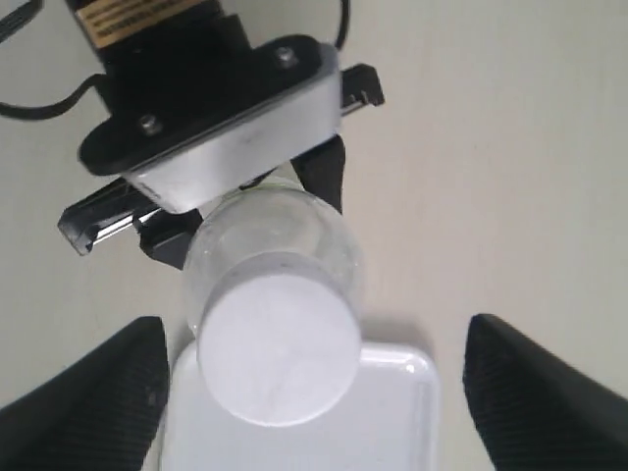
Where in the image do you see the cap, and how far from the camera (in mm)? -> (277, 339), 109 millimeters
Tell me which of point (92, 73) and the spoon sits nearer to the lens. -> This image doesn't seem to have a spoon in it.
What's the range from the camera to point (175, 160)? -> Approx. 138 millimeters
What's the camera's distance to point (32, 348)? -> Approx. 293 millimeters
